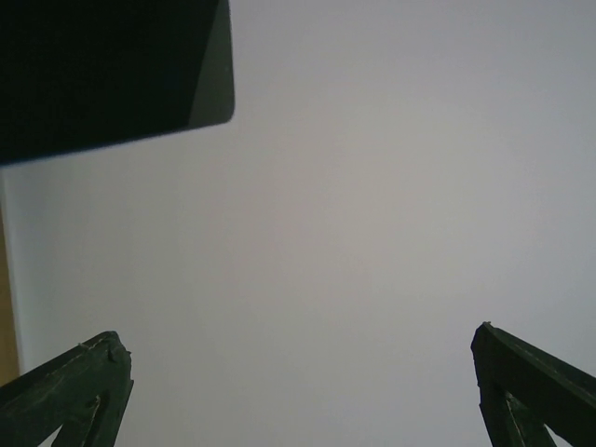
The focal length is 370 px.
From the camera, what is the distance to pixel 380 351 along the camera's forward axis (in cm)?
52.8

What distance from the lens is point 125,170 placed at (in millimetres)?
504

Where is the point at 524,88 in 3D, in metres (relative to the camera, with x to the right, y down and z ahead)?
(0.310, -0.187, 0.496)

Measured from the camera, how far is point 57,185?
0.496m

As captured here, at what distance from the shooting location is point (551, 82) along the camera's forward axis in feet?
1.630

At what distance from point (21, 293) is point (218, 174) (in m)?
0.314

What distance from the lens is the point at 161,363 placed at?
0.518 m

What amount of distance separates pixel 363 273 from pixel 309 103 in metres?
0.256

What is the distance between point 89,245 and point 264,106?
312 millimetres

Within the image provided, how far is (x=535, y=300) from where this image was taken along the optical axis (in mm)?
523

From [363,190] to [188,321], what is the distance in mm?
311

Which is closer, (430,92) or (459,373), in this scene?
(430,92)

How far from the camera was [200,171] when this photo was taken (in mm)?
515

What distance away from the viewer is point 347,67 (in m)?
0.507

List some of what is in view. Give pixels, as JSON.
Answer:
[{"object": "phone", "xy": [112, 69]}]

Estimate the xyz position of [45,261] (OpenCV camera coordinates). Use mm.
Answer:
(-351, 50, 497)
